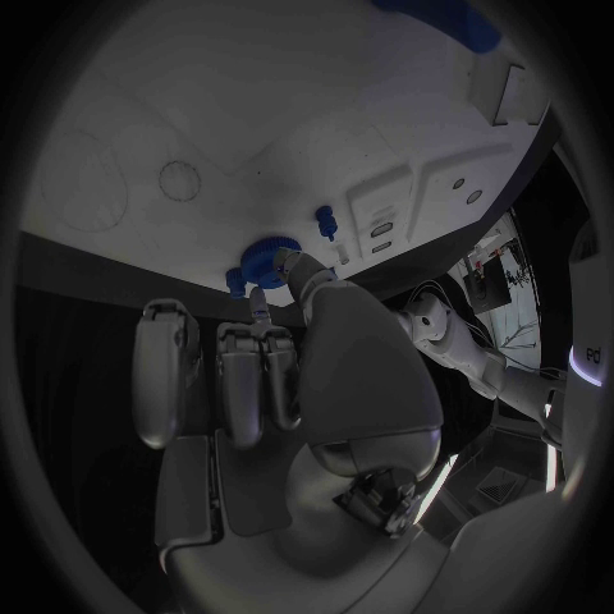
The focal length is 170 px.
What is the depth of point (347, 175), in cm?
10.2
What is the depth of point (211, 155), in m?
0.064
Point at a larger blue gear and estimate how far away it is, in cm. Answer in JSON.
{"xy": [256, 261], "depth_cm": 14.7}
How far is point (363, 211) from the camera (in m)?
0.131
